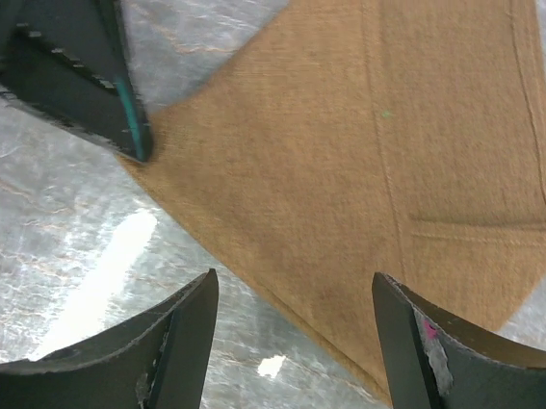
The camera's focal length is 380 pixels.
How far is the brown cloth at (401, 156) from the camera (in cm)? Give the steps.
Real span ≈ 26.1 cm
Edges: (269, 24), (533, 288)
Span in pixels = √((533 − 269)² + (288 − 24)²) = 373 px
Distance = focal length × real span ÷ span in pixels = 380 × 26.1 ÷ 373 = 26.6 cm
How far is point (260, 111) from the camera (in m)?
0.25
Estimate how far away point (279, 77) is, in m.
0.25
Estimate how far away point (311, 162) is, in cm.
24.8
